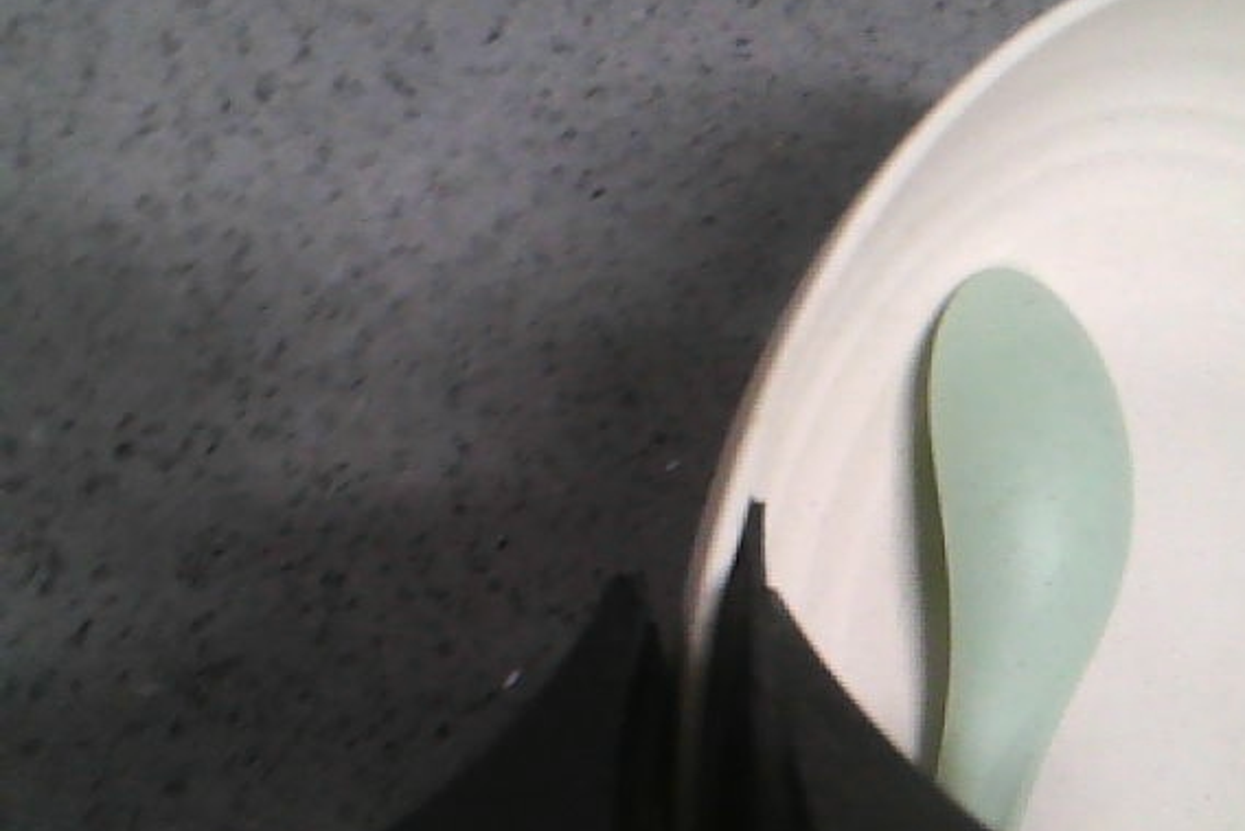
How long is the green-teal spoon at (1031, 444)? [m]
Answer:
Approximately 0.082 metres.
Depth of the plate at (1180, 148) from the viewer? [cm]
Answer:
I'd estimate 18.5 centimetres.
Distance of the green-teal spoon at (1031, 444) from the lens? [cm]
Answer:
It's about 17.8 centimetres away.
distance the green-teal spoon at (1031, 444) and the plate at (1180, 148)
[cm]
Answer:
roughly 5.8 centimetres
